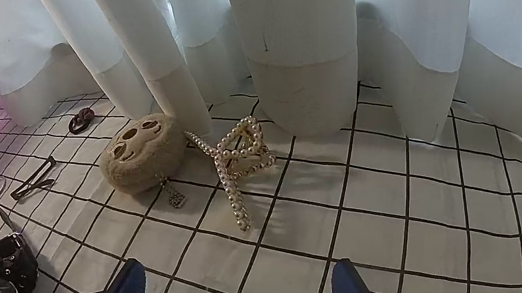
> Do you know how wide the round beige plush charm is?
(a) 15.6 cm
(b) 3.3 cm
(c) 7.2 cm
c
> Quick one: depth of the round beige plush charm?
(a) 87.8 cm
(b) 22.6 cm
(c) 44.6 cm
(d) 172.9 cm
b
